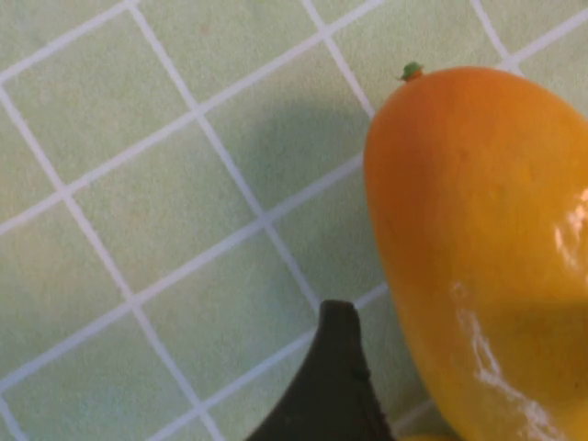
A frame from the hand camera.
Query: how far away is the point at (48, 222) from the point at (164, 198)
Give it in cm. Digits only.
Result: 3.7
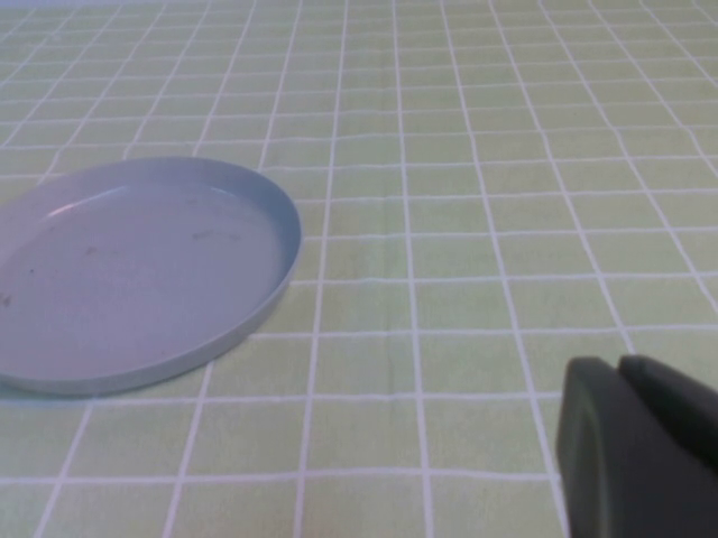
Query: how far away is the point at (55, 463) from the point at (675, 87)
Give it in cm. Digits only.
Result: 48.6
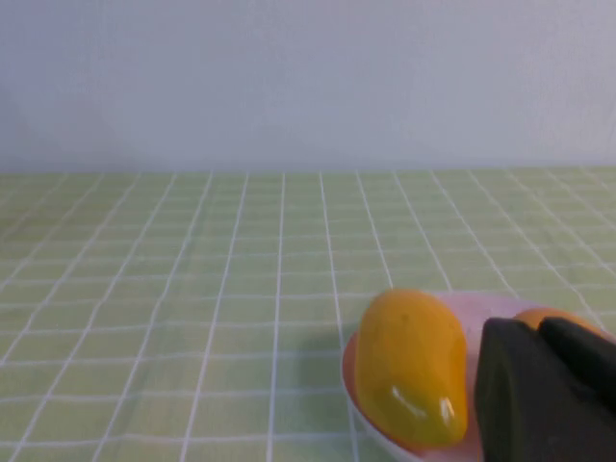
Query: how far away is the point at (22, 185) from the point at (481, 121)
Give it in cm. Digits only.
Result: 58.6
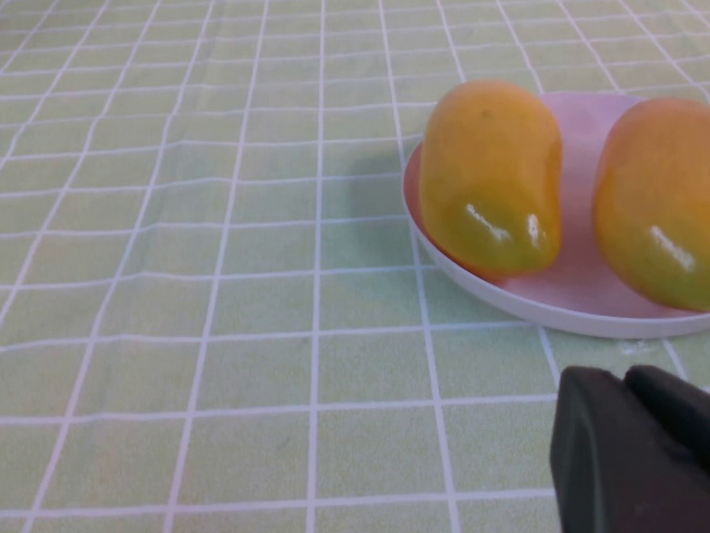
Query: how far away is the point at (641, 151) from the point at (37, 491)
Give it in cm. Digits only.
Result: 26.6
